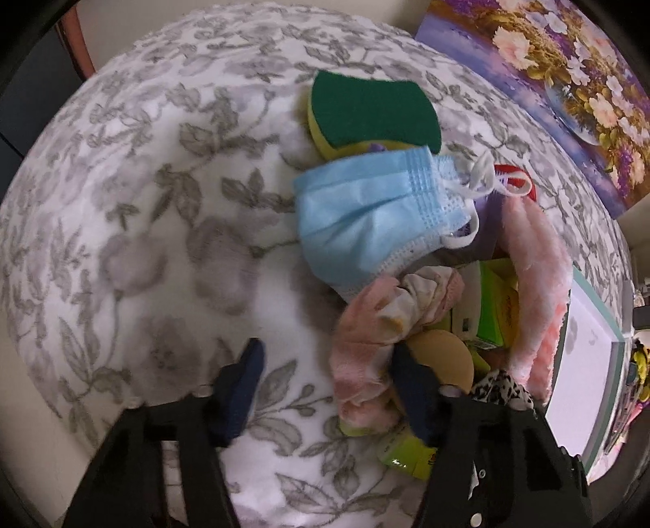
Can you tell if the spot at pixel column 153, row 372 is more than 0.2 meters away from the camera?
no

Can you tell if the pale pink fuzzy sock at column 357, row 366 is more than 0.2 meters away from the camera?
no

Can you tell if the spot at pixel column 329, row 306 is more than 0.07 meters away from the camera?
yes

Can you tell if the spot at pixel column 389, row 154 is more than 0.06 meters away from the camera?
yes

Can you tell if the spot at pixel column 504, row 191 is more than 0.07 meters away from the camera?
yes

Can you tell if the spot at pixel column 345, row 381 is more than 0.07 meters away from the camera?
yes

What is the depth value of the spot at pixel column 161, row 225? Measure in m.
0.144

Measure how far the spot at pixel column 504, row 191 and the pale pink fuzzy sock at column 357, row 366 are from each other. Measure in m.
0.128

